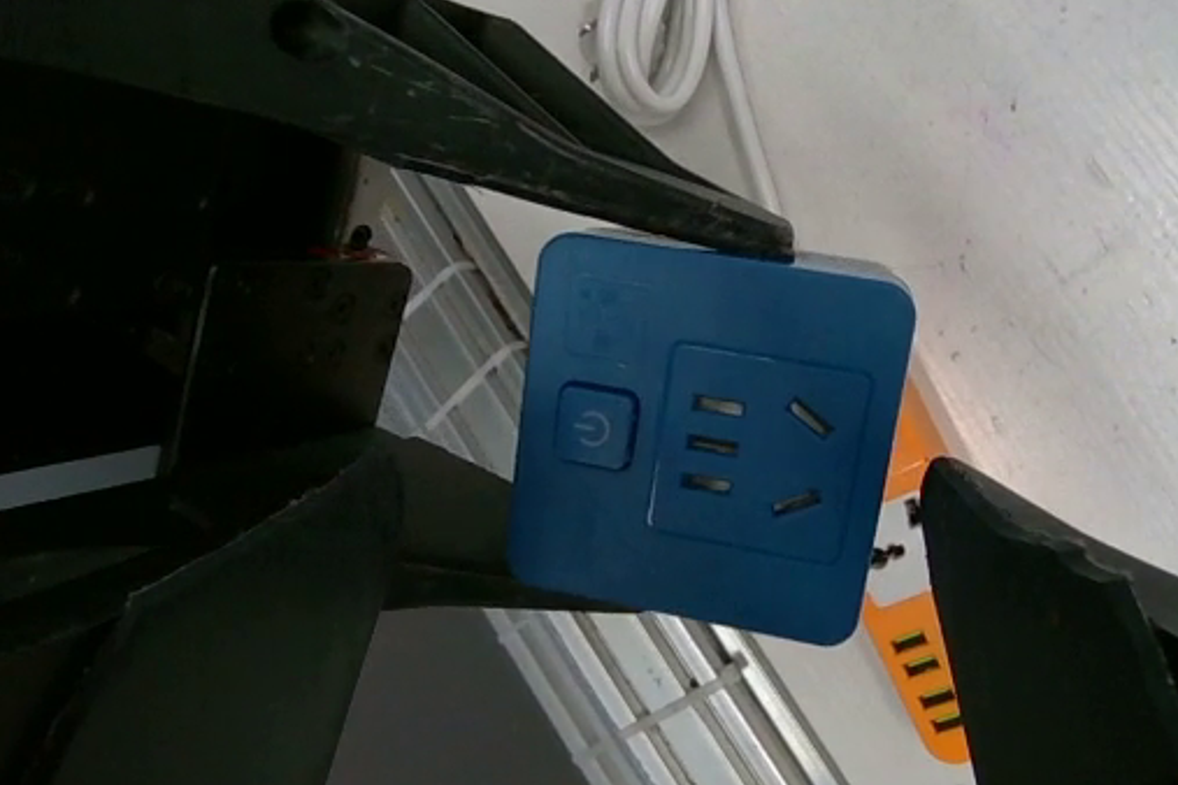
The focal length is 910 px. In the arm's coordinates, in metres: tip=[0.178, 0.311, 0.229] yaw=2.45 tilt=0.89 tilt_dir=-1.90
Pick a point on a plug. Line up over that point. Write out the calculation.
Plug: pixel (709, 400)
Where the gripper would land: (659, 474)
Error right in the image ≈ 0.009 m
Error up in the image ≈ 0.013 m
Image right, in the arm's axes = (cos(yaw), sin(yaw)) = (cos(2.45), sin(2.45)) = (-0.770, 0.638)
Image up, in the arm's axes = (-sin(yaw), cos(yaw)) = (-0.638, -0.770)
Move = error right × image right + error up × image up = 0.009 × (-0.770, 0.638) + 0.013 × (-0.638, -0.770) = (-0.015, -0.004) m
New position = tip + move = (0.178, 0.311) + (-0.015, -0.004) = (0.163, 0.307) m
Length of the move = √((-0.015)² + (-0.004)²) = 0.016 m
Already lined up (within 0.02 m)? 0.016 < 0.02, so yes
